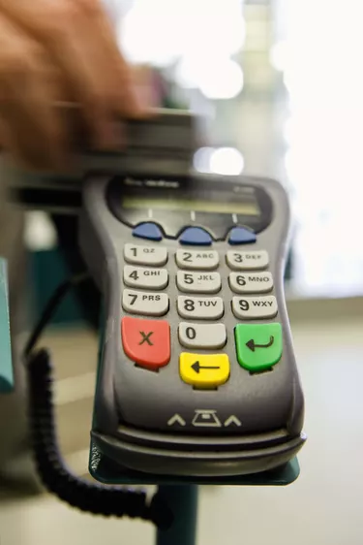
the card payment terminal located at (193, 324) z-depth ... 438 millimetres
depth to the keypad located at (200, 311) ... 444 millimetres
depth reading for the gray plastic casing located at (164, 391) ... 412 millimetres
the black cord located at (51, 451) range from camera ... 564 millimetres
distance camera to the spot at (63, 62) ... 519 millimetres
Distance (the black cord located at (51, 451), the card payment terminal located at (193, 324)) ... 168 millimetres
